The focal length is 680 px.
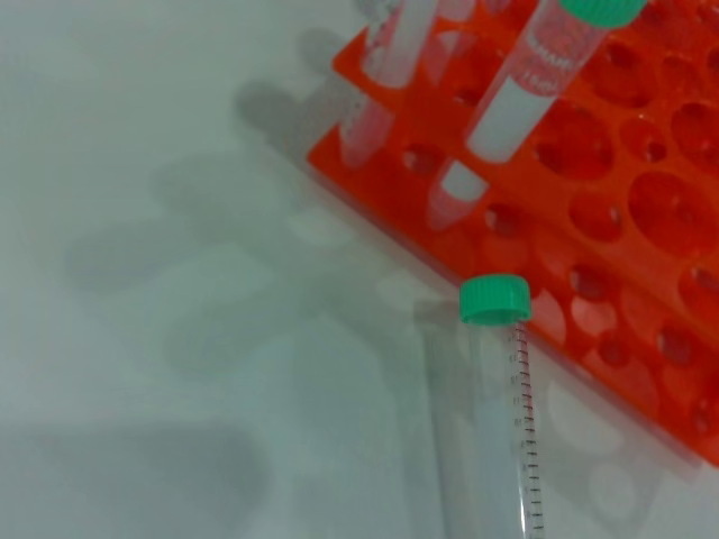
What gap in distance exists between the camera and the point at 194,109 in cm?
23.7

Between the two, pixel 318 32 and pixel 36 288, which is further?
pixel 318 32

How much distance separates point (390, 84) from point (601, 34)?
0.204 feet

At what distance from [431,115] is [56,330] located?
122 mm

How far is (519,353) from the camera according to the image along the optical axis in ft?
0.69

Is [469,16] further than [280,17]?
No

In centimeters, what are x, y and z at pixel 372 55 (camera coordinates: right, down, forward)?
(0.6, -6.0, 18.8)

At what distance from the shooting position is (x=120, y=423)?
0.620 ft

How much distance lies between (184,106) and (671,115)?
159 mm

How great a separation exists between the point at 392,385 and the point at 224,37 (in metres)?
0.14

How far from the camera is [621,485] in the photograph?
0.718 feet

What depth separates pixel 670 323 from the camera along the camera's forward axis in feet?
0.78

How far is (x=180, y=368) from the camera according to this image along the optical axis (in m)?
0.20

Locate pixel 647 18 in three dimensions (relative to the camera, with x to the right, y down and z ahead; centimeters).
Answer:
(10.4, -8.9, 24.2)

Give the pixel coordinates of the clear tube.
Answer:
(500, 438)

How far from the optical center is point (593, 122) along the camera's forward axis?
212 mm

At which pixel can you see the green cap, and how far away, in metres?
(495,299), 0.196 metres

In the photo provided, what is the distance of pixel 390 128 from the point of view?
0.21 m

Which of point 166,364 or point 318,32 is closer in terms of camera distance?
point 166,364
